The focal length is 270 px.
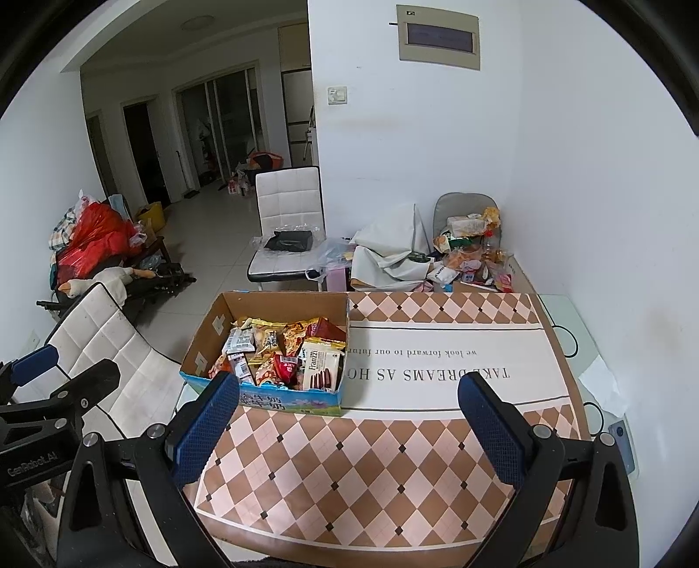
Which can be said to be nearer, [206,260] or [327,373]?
[327,373]

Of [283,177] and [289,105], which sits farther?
[289,105]

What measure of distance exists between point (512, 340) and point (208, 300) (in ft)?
6.28

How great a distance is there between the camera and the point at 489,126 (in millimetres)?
964

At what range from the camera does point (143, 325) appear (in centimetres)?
164.6

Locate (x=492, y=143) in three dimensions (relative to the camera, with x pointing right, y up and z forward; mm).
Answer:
(709, 750, 1016)

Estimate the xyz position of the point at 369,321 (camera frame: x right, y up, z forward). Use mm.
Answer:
(58, -60, 681)

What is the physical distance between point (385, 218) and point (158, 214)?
10.459 ft

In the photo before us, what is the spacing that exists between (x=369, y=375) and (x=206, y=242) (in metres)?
2.57

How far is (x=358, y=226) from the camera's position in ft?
4.64

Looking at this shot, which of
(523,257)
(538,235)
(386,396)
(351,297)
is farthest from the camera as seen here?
(523,257)

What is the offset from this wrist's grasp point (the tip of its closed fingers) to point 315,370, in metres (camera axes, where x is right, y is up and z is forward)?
(-0.058, -0.095, 0.347)

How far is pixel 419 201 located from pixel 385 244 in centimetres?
30.7

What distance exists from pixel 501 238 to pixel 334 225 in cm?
92.5

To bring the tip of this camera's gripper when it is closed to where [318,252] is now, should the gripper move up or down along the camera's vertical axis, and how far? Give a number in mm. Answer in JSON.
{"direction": "up", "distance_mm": 261}

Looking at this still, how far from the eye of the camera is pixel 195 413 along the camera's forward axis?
0.08 m

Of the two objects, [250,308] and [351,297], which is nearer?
[250,308]

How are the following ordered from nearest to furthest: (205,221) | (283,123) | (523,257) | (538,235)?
(538,235) → (523,257) → (205,221) → (283,123)

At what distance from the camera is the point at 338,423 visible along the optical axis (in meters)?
0.49

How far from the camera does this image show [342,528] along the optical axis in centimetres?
33.0

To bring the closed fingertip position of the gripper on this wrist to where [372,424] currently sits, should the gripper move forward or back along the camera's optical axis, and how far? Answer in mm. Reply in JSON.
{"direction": "forward", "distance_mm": 350}

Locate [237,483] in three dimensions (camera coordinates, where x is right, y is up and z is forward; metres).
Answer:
(-0.203, -0.348, 0.386)

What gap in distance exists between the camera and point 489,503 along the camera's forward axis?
0.33 metres

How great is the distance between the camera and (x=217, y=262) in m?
2.21

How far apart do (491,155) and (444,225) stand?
18.01 inches

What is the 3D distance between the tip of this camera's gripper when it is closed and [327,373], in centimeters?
36.3

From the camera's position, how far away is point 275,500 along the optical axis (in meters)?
0.37
